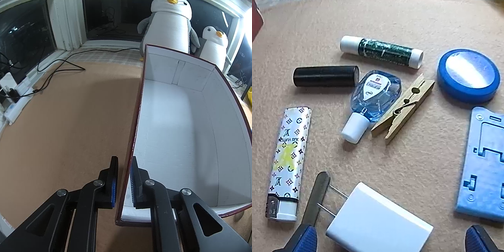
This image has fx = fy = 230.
Let me know the depth of the blue round lid @ (x=468, y=76). [cm] Format: JSON
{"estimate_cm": 16.2}
I'm trying to tell which is farther from the camera, the metal file @ (x=315, y=197) or the green tube @ (x=381, y=52). Format: JSON
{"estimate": "green tube"}
In this picture, how far from the camera is the clothespin @ (x=404, y=109)? [cm] Format: JSON
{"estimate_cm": 15.4}
Who's closer to the camera, the surface at (x=334, y=54) or the white charger @ (x=379, y=235)? Format: JSON
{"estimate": "white charger @ (x=379, y=235)"}
Which one's further back, the patterned lighter @ (x=287, y=162) or the black tube @ (x=326, y=77)? Format: JSON
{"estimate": "black tube"}
what depth is the small blue bottle @ (x=368, y=99) at
[cm] Format: JSON
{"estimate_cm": 15.5}
